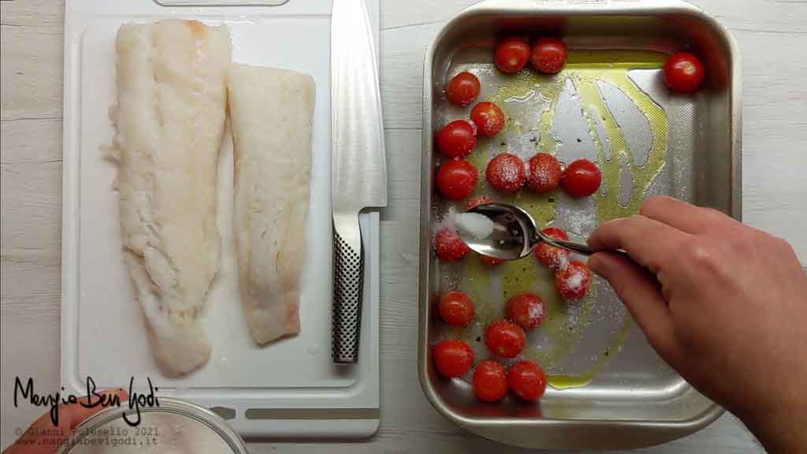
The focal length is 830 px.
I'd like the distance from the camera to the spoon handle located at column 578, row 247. The distance from the camera to the spoon handle located at column 578, row 247 is 62 cm.
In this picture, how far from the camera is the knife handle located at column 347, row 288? The photo places the knife handle located at column 347, row 288 at a depth of 74 cm.
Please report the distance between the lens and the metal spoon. The estimated depth of the metal spoon from the camera is 71 cm.
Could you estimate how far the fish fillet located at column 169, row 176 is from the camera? The fish fillet located at column 169, row 176 has a depth from the camera of 74 cm.
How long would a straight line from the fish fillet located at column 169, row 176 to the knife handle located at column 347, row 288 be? The vector from the fish fillet located at column 169, row 176 to the knife handle located at column 347, row 288 has a length of 19 cm.
